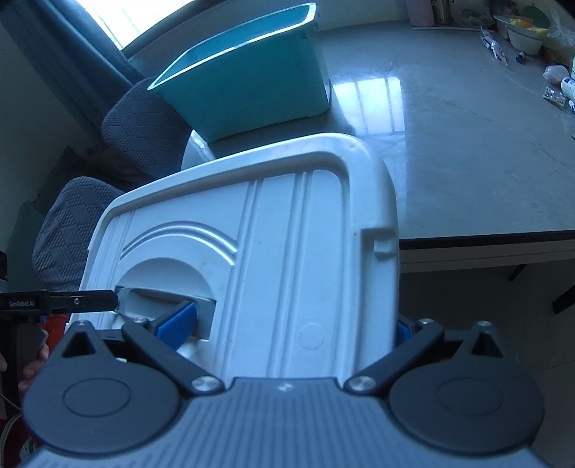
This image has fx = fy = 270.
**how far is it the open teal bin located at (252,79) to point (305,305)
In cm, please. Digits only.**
35.5

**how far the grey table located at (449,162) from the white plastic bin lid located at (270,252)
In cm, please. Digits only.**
29.2

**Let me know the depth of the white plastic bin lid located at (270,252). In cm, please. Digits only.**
13.0

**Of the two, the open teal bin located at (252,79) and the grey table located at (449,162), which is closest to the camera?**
grey table

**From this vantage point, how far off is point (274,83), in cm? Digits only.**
34.8

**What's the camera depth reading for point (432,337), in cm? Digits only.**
7.4

